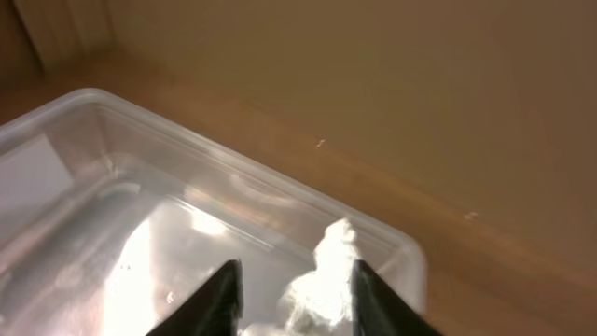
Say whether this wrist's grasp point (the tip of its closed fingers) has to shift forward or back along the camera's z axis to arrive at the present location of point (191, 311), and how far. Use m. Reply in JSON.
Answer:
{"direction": "back", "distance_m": 0.032}

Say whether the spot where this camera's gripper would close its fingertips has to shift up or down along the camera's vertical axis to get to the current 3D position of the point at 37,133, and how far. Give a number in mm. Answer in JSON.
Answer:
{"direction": "up", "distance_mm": 63}

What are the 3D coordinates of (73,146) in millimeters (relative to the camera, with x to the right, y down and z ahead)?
(-214, -22, 283)

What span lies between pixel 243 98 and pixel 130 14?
8.32 inches

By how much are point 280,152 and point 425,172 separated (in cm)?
19.1

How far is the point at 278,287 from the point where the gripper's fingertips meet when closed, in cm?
20.7

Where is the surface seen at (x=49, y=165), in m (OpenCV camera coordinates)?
(-0.225, -0.003, 0.270)

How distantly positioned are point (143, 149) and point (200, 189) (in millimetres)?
71

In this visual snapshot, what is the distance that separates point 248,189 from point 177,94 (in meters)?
0.255

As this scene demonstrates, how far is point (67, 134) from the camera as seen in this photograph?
0.271 meters

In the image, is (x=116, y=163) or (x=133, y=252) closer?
(x=133, y=252)

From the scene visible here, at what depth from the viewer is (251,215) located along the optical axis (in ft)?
1.011

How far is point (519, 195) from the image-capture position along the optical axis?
353 millimetres

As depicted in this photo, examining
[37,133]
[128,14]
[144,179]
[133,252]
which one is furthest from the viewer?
[128,14]

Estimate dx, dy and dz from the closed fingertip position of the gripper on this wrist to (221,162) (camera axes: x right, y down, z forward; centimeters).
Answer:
(-6.6, -3.9, 16.6)

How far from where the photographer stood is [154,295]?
26.3cm

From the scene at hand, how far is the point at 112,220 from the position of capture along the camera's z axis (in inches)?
11.75

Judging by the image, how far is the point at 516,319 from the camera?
0.317 meters

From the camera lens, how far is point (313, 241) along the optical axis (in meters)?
0.285

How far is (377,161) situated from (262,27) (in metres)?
0.227

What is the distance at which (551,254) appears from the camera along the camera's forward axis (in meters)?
0.379

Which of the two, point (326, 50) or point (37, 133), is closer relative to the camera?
point (37, 133)

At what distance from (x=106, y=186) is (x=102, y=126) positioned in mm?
67

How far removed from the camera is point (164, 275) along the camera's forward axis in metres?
0.275

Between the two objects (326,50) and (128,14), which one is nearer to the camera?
(326,50)

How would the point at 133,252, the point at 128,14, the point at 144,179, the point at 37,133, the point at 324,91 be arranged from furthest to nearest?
the point at 128,14 → the point at 324,91 → the point at 144,179 → the point at 133,252 → the point at 37,133

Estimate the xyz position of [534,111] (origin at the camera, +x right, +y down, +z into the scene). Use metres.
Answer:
(0.229, -0.056, 0.292)
